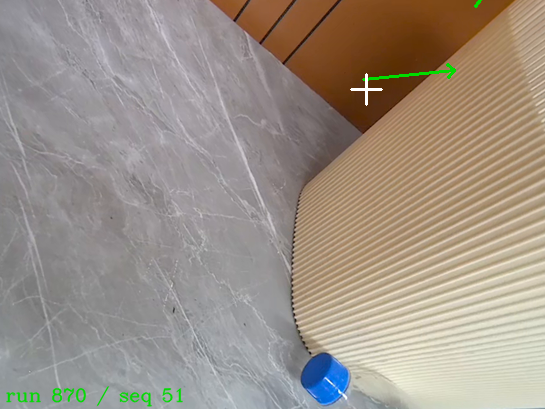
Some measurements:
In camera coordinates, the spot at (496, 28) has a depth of 309 millimetres.
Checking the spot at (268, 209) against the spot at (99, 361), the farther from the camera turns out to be the spot at (268, 209).
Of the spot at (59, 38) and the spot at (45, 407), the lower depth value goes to the spot at (45, 407).
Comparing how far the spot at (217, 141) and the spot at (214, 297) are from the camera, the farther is the spot at (217, 141).
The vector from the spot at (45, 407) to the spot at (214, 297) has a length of 140 millimetres.
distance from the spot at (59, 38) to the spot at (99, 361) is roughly 236 millimetres
